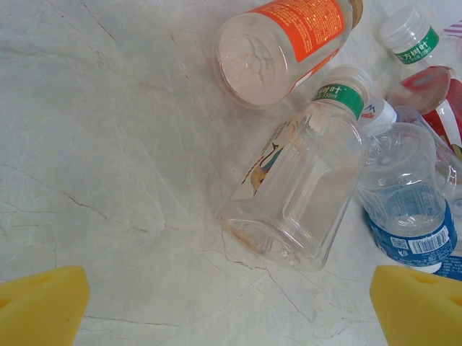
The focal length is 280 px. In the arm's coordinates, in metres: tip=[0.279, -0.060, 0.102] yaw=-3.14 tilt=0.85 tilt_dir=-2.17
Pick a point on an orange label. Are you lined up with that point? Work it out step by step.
Orange label: at (312, 23)
Spot straight below the gripper: (148, 261)
Gap right in the picture ≈ 0.071 m
Gap up in the picture ≈ 0.142 m
Picture right, in the arm's axes = (cos(yaw), sin(yaw)) = (cos(-3.14), sin(-3.14)) = (-1.000, -0.002)
Picture up, in the arm's axes = (-sin(yaw), cos(yaw)) = (0.002, -1.000)
Move = gap right * picture right + gap up * picture up = 0.071 * (-1.000, -0.002) + 0.142 * (0.002, -1.000) = (-0.071, -0.142) m
Target = tip + move = (0.279, -0.060) + (-0.071, -0.142) = (0.208, -0.202) m
Distance to move = sqrt((-0.071)^2 + (-0.142)^2) = 0.159 m
Lined up (within 0.02 m)? 0.159 >= 0.02, so no
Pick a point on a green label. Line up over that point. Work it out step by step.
Green label: at (409, 57)
Spot straight below the gripper: (148, 261)
Gap right in the picture ≈ 0.268 m
Gap up in the picture ≈ 0.207 m
Picture right, in the arm's axes = (cos(yaw), sin(yaw)) = (cos(-3.14), sin(-3.14)) = (-1.000, -0.002)
Picture up, in the arm's axes = (-sin(yaw), cos(yaw)) = (0.002, -1.000)
Move = gap right * picture right + gap up * picture up = 0.268 * (-1.000, -0.002) + 0.207 * (0.002, -1.000) = (-0.268, -0.208) m
Target = tip + move = (0.279, -0.060) + (-0.268, -0.208) = (0.011, -0.268) m
Distance to move = sqrt((-0.268)^2 + (-0.208)^2) = 0.339 m
Already lined up (within 0.02 m)? 0.339 >= 0.02, so no
